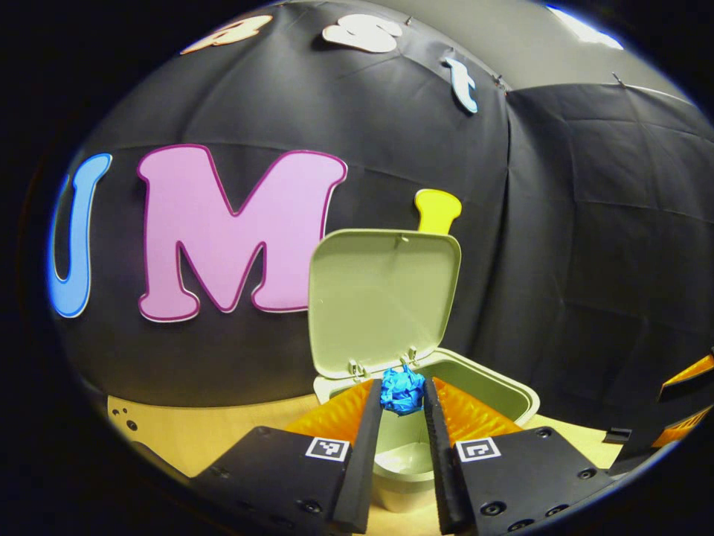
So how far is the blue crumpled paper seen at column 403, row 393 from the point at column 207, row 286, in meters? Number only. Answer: 0.323
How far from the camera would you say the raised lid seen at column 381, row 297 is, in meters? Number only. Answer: 0.255
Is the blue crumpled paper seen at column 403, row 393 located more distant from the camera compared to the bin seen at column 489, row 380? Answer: nope
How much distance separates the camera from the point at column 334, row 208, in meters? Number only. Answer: 0.393
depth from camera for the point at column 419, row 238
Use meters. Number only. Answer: 0.254
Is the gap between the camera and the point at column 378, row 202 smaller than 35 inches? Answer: yep
